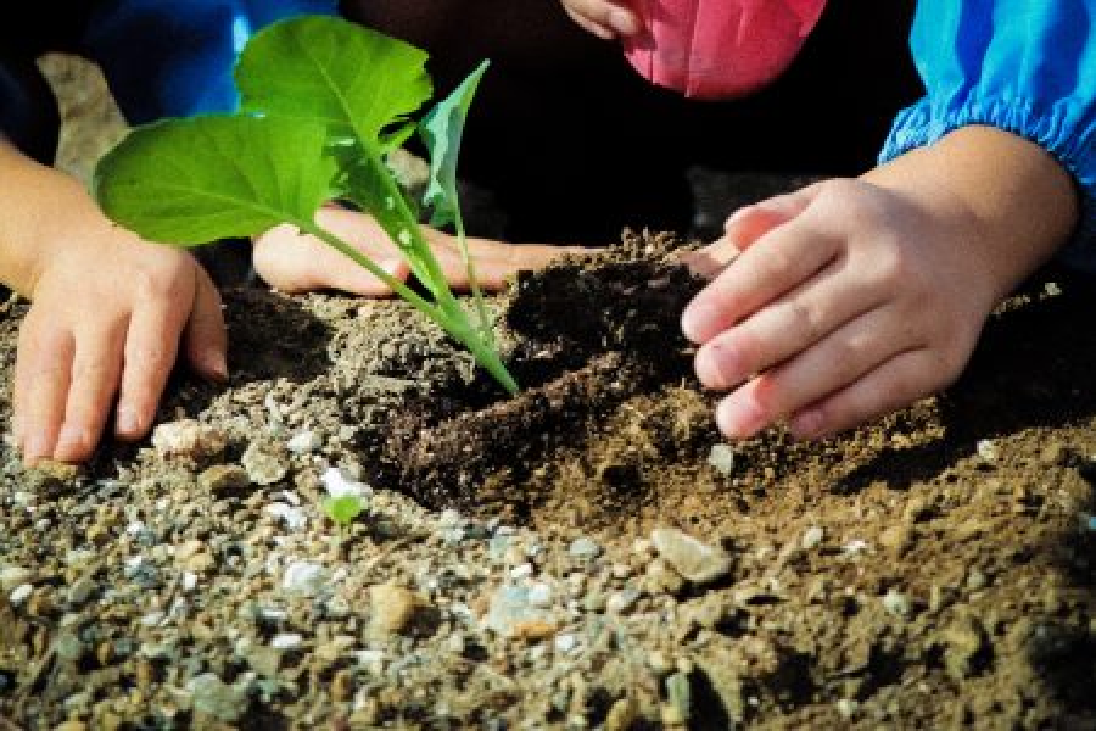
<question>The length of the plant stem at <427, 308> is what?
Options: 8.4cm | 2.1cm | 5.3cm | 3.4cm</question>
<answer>8.4cm</answer>
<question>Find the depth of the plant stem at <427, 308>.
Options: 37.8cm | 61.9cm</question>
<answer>61.9cm</answer>
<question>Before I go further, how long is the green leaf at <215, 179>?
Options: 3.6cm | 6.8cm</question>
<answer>6.8cm</answer>
